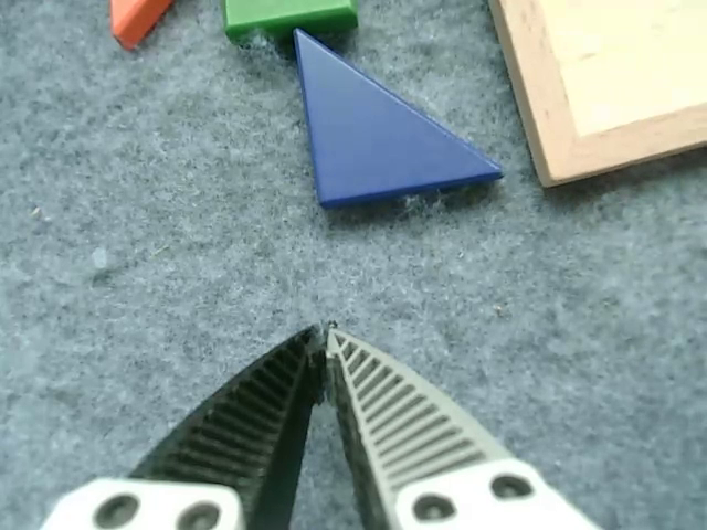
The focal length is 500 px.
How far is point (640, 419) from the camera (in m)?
0.126
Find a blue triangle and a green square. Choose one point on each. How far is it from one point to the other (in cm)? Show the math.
Blue triangle: at (377, 149), depth: about 12.6 cm
Green square: at (276, 17), depth: about 13.0 cm
Offset across the image: about 4.4 cm
Depth offset = 13.0 - 12.6 = 0.4 cm
Distance = sqrt(offset across the image^2 + depth offset^2) = sqrt(4.4^2 + 0.4^2) = 4.4 cm
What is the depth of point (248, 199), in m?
0.139
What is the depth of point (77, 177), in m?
0.143
